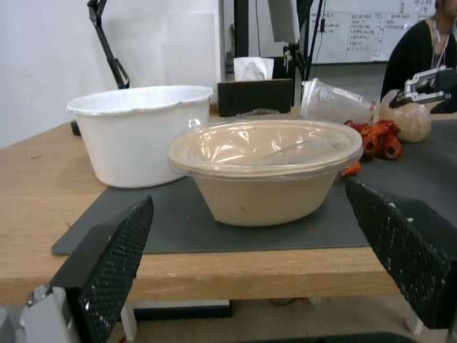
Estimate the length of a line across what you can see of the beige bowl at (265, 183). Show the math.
Physical size ≈ 12.7 cm
Endpoints: (264, 119), (267, 225)
Size in the image = √((267 - 264)² + (225 - 119)²) = 106 px
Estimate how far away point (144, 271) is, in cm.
20.6
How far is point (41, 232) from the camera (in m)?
0.26
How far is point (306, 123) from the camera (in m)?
0.30
